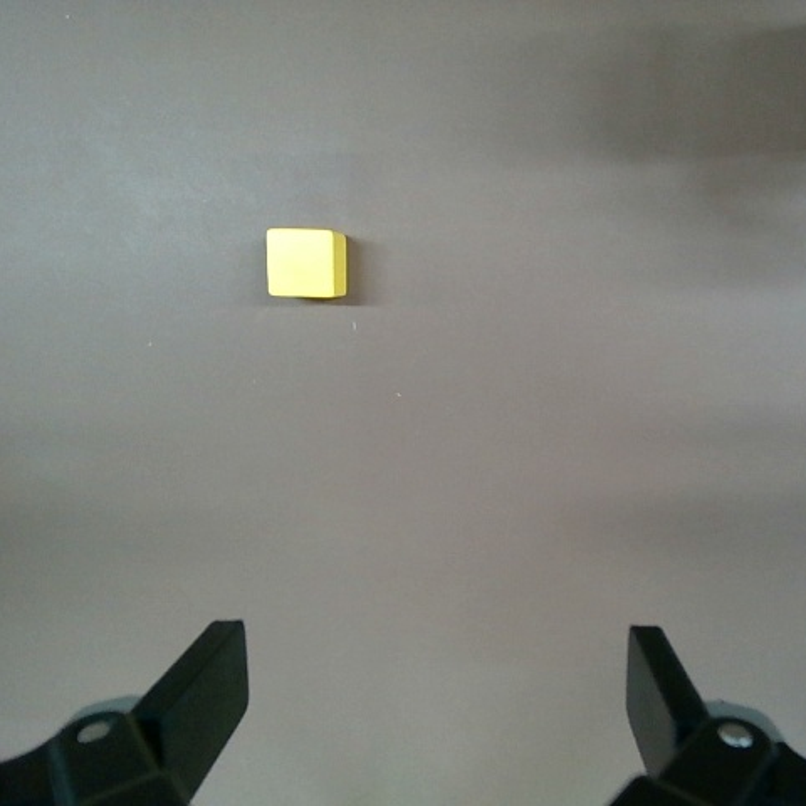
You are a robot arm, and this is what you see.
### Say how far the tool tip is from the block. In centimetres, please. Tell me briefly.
My estimate: 37.2 cm.

